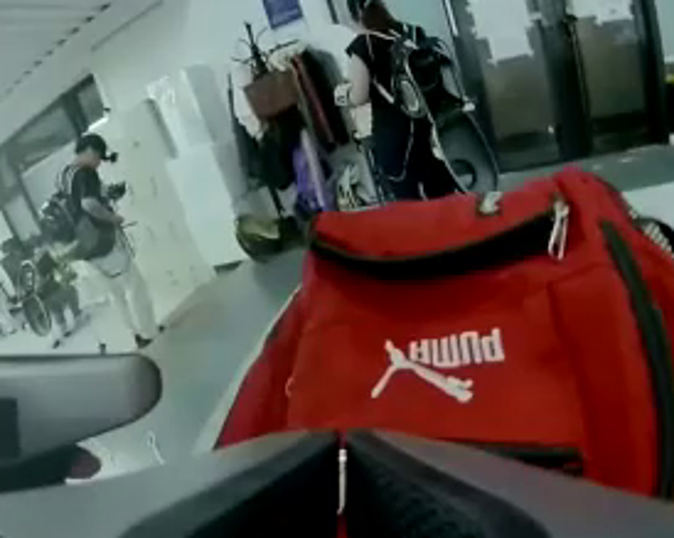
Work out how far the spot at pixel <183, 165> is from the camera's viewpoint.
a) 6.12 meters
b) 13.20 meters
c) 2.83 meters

c

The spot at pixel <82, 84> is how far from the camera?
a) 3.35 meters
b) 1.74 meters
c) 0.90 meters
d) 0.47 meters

a

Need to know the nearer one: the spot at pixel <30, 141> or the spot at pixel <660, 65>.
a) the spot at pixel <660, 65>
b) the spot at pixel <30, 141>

a

